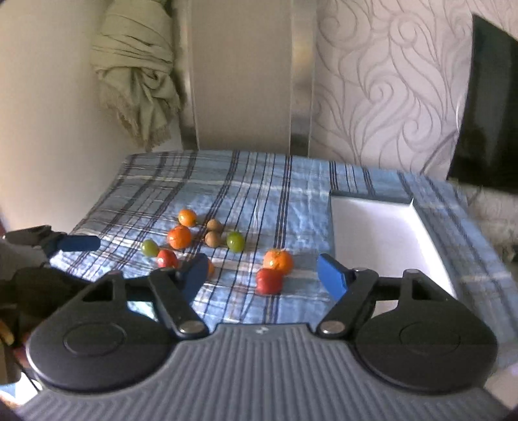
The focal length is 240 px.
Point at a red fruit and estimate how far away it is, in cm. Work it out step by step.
Position in the image: (268, 279)
Opposite edges: (269, 294), (270, 268)
Apparent size = √((270 - 269)² + (294 - 268)²) = 26 px
Physical size ≈ 3.2 cm
Distance = focal length × physical size / apparent size = 240 × 3.2 / 26 = 29.5 cm
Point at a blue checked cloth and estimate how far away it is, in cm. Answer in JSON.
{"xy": [272, 198], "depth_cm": 48.2}
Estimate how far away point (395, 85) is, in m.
0.560
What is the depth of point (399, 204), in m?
0.410
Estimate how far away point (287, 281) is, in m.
0.306
